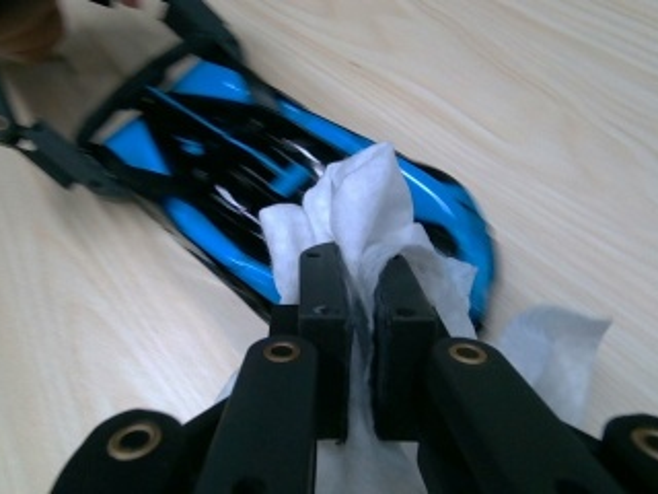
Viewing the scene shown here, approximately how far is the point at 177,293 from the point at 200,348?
2.3 cm

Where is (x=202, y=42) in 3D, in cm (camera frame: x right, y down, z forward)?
(-5.0, -8.0, 17.2)

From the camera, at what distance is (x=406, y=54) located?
7.76 inches

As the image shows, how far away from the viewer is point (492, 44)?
7.58 inches

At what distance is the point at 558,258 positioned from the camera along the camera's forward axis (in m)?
0.143

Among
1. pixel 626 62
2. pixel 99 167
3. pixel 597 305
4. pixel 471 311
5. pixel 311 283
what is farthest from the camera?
pixel 626 62

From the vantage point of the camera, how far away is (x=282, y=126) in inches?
5.99

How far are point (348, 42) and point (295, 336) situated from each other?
175 millimetres

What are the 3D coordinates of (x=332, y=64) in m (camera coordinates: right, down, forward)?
(0.001, -0.082, 0.201)

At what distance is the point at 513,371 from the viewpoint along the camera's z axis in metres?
0.064

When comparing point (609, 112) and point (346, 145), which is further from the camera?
point (609, 112)

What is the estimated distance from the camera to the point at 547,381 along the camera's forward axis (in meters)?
0.095

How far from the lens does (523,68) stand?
0.183 metres

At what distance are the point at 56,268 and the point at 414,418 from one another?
0.502 ft

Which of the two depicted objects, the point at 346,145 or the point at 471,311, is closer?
the point at 471,311

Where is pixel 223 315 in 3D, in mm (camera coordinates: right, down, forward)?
(-36, 23, 149)

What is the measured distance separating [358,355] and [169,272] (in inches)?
3.90

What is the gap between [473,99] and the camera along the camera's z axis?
0.179 metres

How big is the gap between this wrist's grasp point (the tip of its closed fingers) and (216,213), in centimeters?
5.2

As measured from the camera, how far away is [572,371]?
96mm

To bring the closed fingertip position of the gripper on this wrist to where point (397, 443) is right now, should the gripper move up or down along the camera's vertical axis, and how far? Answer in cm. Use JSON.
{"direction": "down", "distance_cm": 2.8}

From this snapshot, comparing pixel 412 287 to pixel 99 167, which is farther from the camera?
pixel 99 167

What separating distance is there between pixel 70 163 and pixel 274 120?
0.074m

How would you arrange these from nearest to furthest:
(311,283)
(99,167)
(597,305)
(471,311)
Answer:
1. (311,283)
2. (471,311)
3. (597,305)
4. (99,167)

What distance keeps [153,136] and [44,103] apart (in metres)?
0.107

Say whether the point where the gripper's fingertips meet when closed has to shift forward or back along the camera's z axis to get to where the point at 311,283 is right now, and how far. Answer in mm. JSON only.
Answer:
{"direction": "back", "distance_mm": 34}

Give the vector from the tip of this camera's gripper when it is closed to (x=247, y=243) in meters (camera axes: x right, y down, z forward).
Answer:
(-0.027, -0.007, 0.024)
